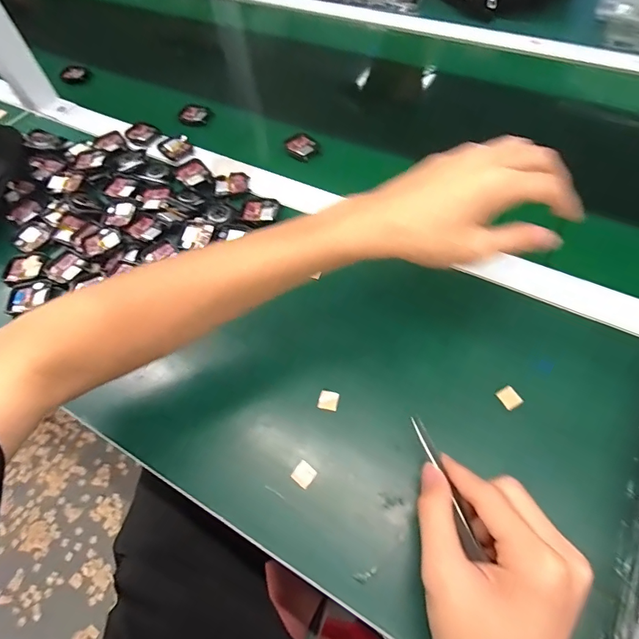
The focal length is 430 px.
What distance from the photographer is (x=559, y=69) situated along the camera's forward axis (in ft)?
2.35

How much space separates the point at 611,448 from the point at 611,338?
8.6 cm

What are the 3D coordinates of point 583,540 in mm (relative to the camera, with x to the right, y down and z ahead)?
(195, 163, 317)

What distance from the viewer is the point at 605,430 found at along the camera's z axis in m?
0.33

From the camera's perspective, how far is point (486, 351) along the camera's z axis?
1.303 feet

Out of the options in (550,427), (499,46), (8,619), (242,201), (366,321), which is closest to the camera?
(550,427)

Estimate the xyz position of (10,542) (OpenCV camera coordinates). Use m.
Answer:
(-0.725, 0.520, 1.050)

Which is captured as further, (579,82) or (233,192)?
(579,82)

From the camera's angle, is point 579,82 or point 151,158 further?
point 579,82

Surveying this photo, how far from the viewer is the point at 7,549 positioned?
104.2 cm

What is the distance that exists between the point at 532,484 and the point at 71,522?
1.12 m

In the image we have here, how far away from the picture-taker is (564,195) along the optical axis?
307mm

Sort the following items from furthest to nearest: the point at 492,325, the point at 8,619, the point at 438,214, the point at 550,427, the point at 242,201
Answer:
the point at 8,619 → the point at 242,201 → the point at 492,325 → the point at 550,427 → the point at 438,214

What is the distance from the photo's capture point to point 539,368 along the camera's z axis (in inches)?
14.62

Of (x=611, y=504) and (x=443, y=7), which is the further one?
(x=443, y=7)

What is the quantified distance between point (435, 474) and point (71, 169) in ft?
1.81

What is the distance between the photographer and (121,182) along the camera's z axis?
53.4 centimetres

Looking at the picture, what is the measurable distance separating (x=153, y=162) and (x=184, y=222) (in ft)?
0.42

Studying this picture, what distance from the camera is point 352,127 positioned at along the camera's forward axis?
1.39 metres

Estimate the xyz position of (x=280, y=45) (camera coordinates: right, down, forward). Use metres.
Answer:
(-0.110, -0.773, 1.173)

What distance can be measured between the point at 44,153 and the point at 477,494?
638 millimetres

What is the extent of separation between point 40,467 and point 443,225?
49.94 inches

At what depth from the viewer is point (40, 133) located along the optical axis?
0.60 meters
